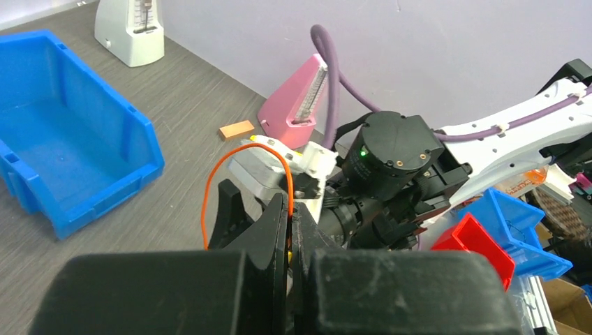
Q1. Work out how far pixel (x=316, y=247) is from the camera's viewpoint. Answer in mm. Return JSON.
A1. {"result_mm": 84}

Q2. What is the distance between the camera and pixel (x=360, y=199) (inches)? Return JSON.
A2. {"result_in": 10.6}

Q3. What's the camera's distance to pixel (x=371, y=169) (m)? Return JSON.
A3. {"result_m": 0.231}

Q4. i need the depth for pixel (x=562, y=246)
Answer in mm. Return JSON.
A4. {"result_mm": 1718}

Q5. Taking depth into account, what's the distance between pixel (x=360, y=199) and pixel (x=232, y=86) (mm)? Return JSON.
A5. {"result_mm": 535}

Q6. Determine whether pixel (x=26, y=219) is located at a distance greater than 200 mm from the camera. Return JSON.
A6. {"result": true}

